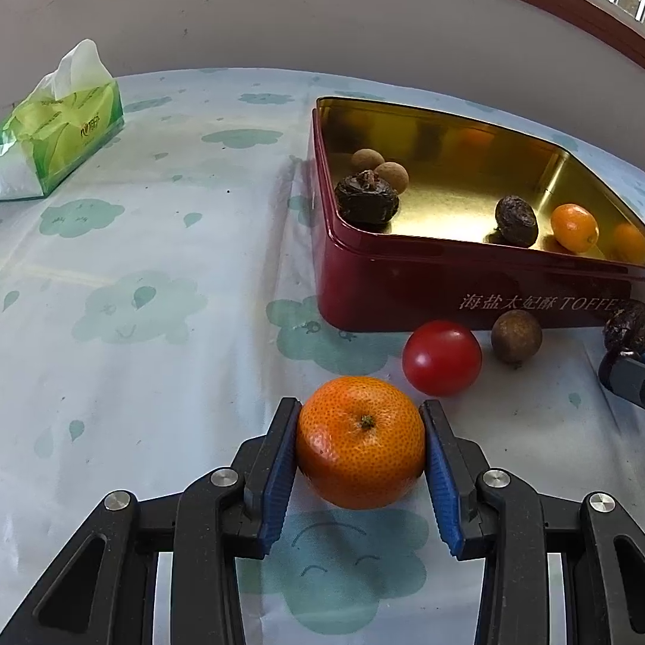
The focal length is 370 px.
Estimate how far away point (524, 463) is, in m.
0.130
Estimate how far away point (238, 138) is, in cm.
27.6
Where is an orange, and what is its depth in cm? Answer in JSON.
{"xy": [362, 440], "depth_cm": 9.4}
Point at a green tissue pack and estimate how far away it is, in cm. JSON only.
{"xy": [67, 137], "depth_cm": 19.1}
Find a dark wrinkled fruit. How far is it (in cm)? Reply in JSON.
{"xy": [517, 222], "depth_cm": 21.9}
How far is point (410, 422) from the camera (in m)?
0.100
